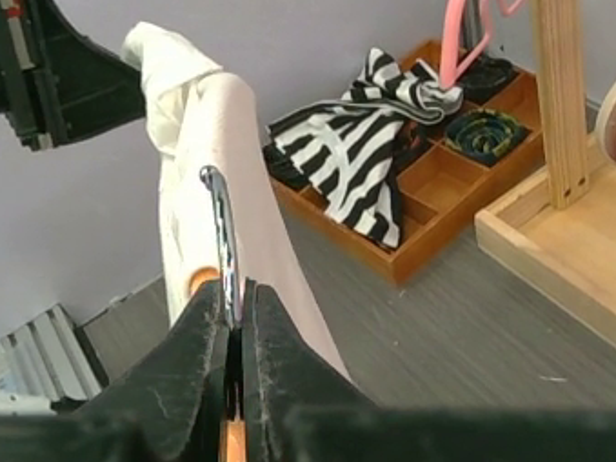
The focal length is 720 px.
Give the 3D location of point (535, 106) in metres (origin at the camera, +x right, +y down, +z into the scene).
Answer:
(0.301, -0.167, 0.974)

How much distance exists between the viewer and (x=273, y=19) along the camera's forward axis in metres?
0.911

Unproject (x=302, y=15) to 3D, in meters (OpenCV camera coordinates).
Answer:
(-0.008, -0.284, 0.935)

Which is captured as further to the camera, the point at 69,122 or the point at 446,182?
the point at 446,182

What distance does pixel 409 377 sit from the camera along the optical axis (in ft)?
2.483

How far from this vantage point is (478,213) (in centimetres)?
81.6

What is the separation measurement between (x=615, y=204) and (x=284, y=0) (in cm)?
46.5

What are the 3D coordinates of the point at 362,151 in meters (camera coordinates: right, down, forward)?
(0.065, -0.098, 0.890)

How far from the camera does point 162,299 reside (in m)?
0.922

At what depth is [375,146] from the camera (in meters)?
0.882

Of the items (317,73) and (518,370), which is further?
(317,73)

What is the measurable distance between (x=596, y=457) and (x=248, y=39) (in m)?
0.913

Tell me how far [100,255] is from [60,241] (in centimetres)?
6.5

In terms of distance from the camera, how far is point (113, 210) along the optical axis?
3.045 feet

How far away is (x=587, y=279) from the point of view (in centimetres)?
73.0

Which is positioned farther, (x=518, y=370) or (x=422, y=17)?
(x=422, y=17)

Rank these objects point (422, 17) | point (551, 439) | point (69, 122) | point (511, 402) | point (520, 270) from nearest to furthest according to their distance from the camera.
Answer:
point (551, 439)
point (69, 122)
point (511, 402)
point (520, 270)
point (422, 17)

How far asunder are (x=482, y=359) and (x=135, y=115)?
46.7 cm

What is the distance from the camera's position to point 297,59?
96.6cm

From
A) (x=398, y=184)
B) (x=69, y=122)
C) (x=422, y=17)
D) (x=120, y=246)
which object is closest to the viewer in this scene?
(x=69, y=122)

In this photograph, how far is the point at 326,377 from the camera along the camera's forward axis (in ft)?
0.307

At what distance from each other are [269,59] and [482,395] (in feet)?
1.633

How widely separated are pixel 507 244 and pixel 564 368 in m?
0.143
